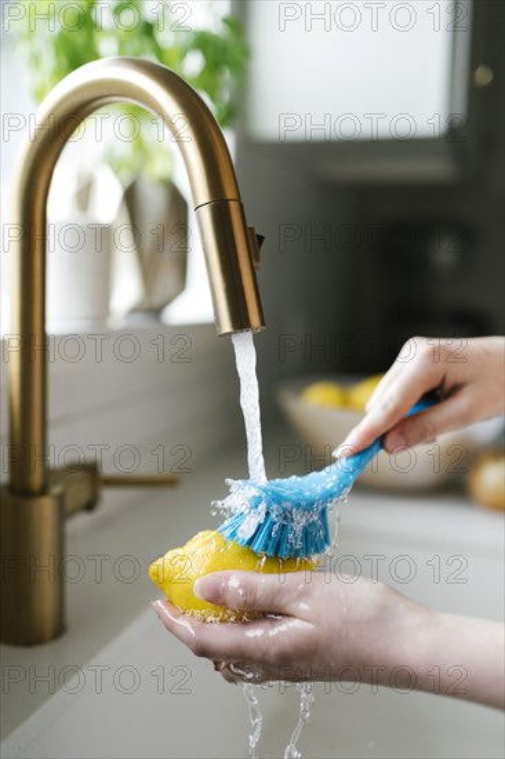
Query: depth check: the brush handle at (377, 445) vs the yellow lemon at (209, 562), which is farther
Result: the brush handle
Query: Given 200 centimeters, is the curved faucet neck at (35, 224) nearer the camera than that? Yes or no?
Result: yes
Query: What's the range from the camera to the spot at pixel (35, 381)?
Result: 81.1 centimeters
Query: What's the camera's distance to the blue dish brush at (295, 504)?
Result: 74.8 centimeters
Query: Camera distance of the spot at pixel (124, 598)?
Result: 96.1 centimeters
